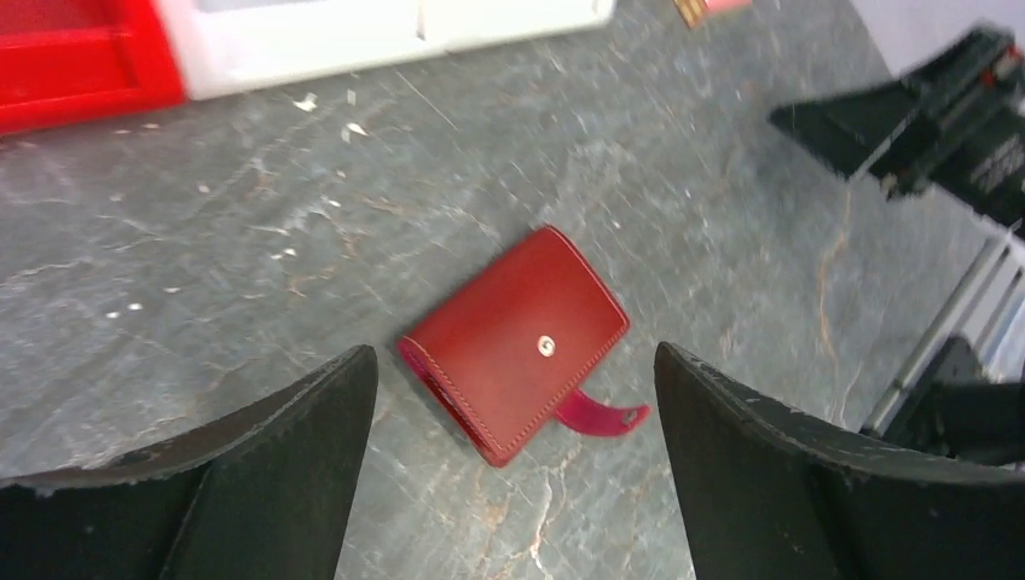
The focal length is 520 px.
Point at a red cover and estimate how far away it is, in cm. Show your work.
Pixel: (503, 351)
Opposite edges: (471, 280), (596, 436)
Size in the image = sqrt((596 - 471)^2 + (436 - 280)^2) = 200 px
Actual size: about 10.0 cm
Depth = focal length * actual size / size in the image = 520 * 10.0 / 200 = 26.0 cm
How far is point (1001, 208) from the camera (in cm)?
31.1
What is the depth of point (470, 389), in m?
0.229
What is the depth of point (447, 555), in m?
0.230
